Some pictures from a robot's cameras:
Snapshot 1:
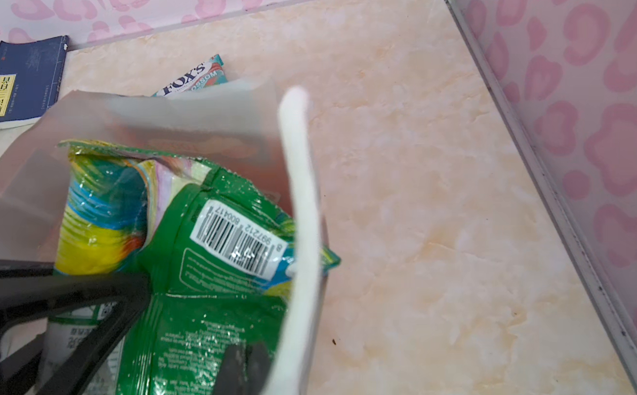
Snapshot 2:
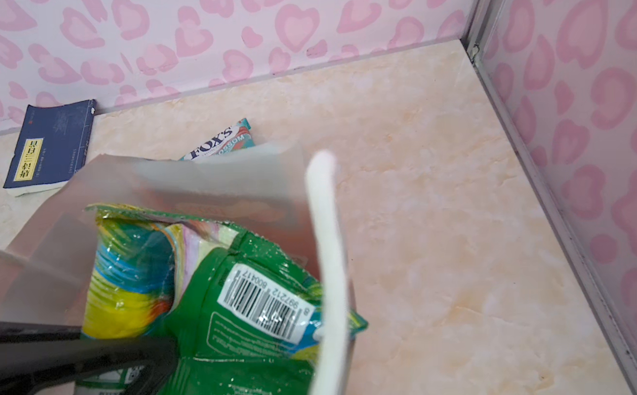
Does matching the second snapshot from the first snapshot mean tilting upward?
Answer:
yes
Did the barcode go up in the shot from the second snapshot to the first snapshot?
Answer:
yes
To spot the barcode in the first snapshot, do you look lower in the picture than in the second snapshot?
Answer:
no
